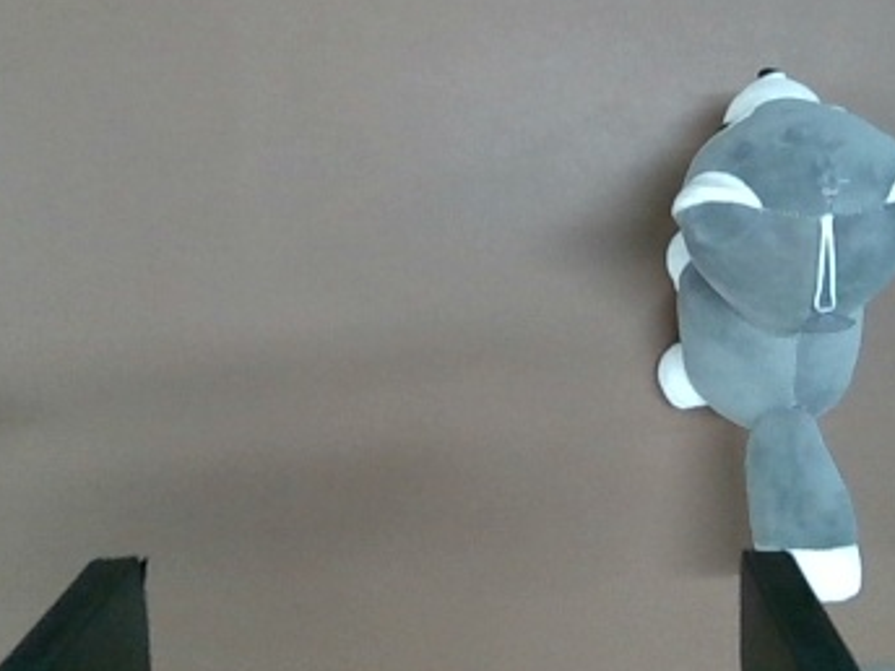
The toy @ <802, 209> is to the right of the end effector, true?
yes
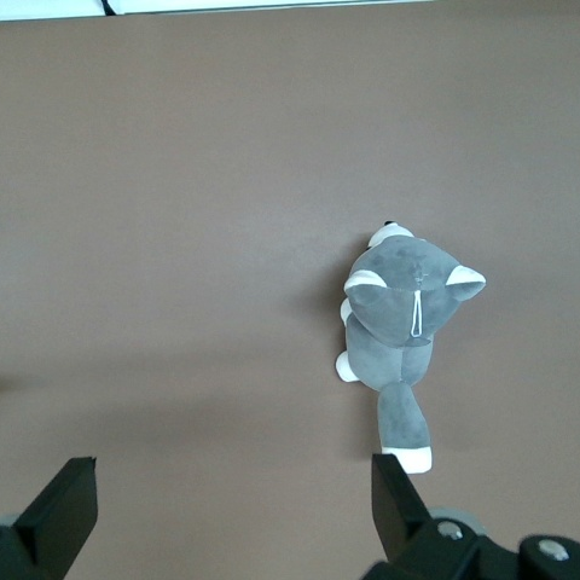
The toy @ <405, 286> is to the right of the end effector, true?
yes
